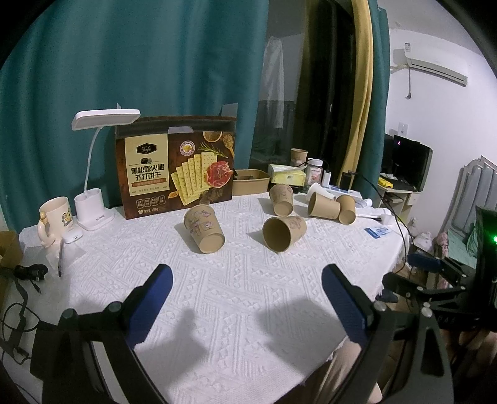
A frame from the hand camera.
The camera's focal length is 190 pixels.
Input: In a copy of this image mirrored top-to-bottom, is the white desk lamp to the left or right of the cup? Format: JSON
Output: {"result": "left"}
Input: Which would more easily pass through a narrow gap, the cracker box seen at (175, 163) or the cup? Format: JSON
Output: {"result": "the cup"}
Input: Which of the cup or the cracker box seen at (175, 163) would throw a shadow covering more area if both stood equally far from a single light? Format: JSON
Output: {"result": "the cracker box"}
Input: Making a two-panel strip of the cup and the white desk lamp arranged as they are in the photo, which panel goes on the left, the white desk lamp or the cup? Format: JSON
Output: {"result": "the white desk lamp"}
